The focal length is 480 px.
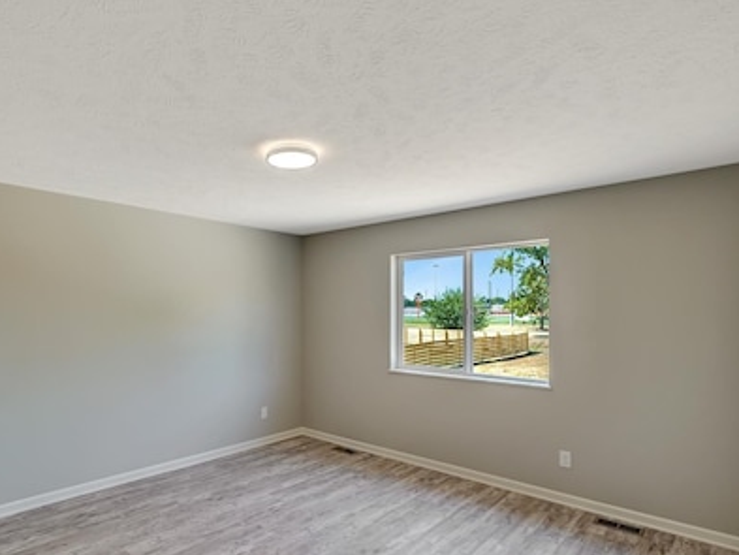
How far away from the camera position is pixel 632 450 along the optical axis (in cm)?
359

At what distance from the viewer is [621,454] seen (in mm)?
3624

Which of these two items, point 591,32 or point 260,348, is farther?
point 260,348

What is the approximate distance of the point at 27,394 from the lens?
10.3ft

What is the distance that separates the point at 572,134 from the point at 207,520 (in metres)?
3.28

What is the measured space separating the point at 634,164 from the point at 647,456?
196 cm

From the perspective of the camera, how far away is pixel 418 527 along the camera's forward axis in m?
3.21

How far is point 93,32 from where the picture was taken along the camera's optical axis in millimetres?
1555

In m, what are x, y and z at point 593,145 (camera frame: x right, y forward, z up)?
(1.19, 2.97, 0.70)

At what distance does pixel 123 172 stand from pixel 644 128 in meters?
3.01

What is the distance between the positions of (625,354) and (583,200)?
1169 mm

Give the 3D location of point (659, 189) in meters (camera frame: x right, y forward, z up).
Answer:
(1.90, 3.67, 0.56)

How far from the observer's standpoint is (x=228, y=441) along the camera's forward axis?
461 centimetres

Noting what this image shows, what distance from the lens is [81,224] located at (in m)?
3.59

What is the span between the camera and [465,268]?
15.1ft

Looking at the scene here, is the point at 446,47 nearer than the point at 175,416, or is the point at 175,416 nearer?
the point at 446,47

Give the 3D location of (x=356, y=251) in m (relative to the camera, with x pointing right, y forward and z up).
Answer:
(-0.20, 5.23, 0.26)

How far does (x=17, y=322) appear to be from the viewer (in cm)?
316

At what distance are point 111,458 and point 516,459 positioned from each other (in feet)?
11.1

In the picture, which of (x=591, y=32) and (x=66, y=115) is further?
(x=66, y=115)

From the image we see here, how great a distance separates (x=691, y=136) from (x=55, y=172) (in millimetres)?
3752

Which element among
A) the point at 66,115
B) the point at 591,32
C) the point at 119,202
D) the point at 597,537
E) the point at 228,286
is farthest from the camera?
the point at 228,286

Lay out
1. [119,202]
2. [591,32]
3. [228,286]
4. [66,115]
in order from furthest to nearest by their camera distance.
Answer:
[228,286], [119,202], [66,115], [591,32]
